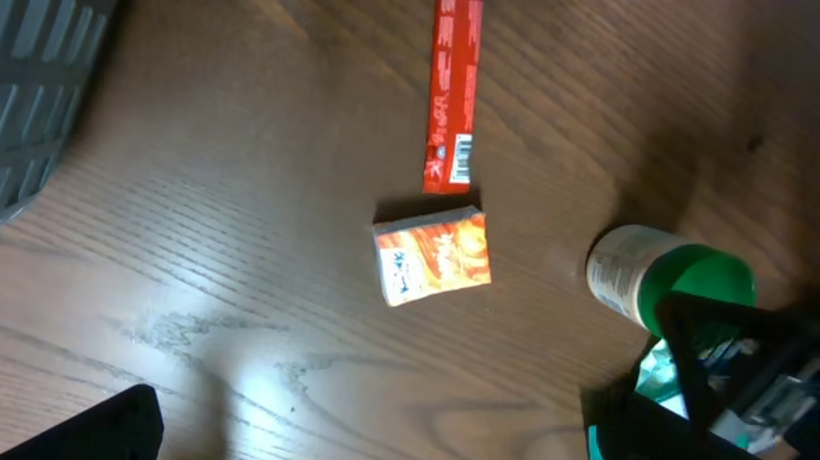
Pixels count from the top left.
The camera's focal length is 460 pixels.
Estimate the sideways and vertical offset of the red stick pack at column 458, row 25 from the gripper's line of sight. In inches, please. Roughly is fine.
right 2, then up 3
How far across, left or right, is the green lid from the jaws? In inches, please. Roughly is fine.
right 8
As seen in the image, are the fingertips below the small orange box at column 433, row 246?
yes
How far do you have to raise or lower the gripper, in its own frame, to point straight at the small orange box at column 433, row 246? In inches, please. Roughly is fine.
down 2
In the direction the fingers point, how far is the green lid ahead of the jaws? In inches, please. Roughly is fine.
7
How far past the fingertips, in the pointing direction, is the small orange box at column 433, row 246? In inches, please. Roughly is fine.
8
